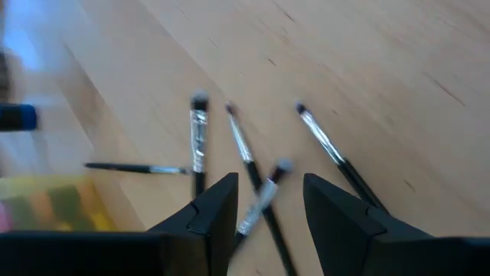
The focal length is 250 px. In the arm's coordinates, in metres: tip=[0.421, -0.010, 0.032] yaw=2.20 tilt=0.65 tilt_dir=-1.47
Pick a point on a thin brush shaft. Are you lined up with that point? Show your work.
Thin brush shaft: pixel (357, 183)
Going straight down, the gripper lands at: (298, 172)
Gap right in the picture ≈ 0.030 m
Gap up in the picture ≈ -0.002 m
Picture right, in the arm's axes = (cos(yaw), sin(yaw)) = (cos(2.20), sin(2.20)) = (-0.589, 0.808)
Picture up, in the arm's axes = (-sin(yaw), cos(yaw)) = (-0.808, -0.589)
Move = gap right × picture right + gap up × picture up = 0.030 × (-0.589, 0.808) + (-0.002) × (-0.808, -0.589) = (-0.016, 0.025) m
Target = tip + move = (0.421, -0.010) + (-0.016, 0.025) = (0.405, 0.015) m
Distance to move = √((-0.016)² + 0.025²) = 0.030 m
Lined up (within 0.02 m)? 0.030 ≥ 0.02, so no
